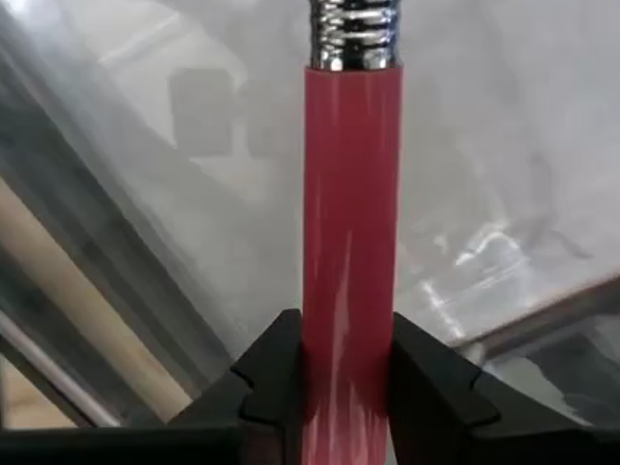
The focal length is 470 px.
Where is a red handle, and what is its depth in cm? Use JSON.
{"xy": [354, 97], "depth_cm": 7.0}
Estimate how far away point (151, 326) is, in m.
0.228
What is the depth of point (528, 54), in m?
0.179
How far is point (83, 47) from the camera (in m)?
0.171
